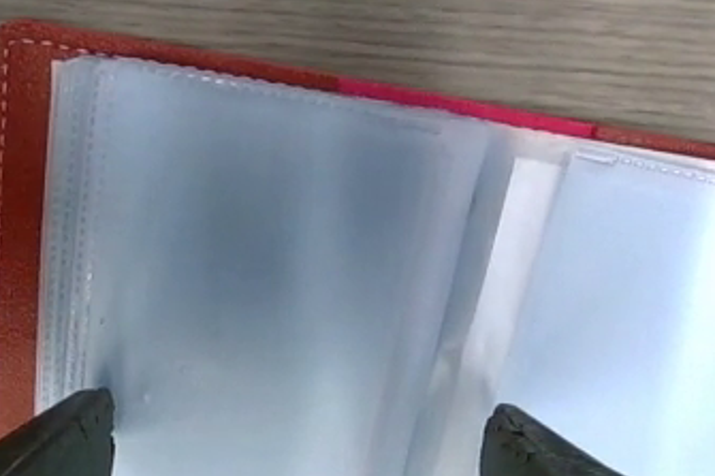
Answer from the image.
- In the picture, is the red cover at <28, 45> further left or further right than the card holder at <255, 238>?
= left
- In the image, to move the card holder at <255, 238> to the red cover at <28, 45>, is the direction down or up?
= up
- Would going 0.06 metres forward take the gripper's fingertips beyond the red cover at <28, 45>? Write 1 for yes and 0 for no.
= 1
